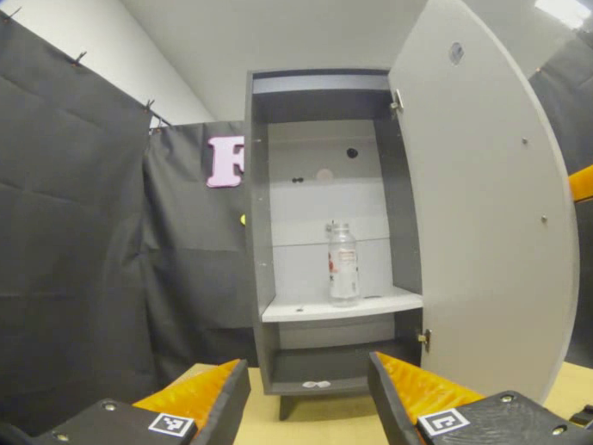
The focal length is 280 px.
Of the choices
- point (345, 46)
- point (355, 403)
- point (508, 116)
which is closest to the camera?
point (508, 116)

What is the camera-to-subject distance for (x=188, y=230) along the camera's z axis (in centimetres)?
123.3

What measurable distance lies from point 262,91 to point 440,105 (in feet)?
1.46

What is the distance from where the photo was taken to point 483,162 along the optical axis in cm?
32.8

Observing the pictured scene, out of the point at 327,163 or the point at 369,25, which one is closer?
the point at 327,163

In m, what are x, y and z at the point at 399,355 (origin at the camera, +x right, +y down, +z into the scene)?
(0.274, 0.408, 0.621)

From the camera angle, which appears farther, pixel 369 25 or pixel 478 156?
pixel 369 25

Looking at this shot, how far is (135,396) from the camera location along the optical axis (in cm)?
79.7

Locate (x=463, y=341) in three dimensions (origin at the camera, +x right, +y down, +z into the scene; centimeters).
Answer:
(28.6, 23.5, 36.9)

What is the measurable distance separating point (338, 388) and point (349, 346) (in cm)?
26.3

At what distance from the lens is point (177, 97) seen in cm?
233.9

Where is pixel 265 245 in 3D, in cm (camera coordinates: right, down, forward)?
(-7.9, 6.7, 69.4)

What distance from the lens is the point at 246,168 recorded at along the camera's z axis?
0.57 m

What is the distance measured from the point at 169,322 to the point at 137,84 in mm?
1954

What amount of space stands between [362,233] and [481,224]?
1.658ft

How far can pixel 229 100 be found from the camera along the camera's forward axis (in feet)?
9.96

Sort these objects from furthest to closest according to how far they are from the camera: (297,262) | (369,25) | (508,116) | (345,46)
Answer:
(345,46) > (369,25) > (297,262) > (508,116)

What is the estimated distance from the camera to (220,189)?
1.37 metres

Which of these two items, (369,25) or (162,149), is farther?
(369,25)

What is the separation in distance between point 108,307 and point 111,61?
180.7cm

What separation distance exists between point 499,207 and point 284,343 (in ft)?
2.33

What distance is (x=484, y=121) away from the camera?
1.001 feet

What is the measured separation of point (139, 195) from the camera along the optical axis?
123.0cm
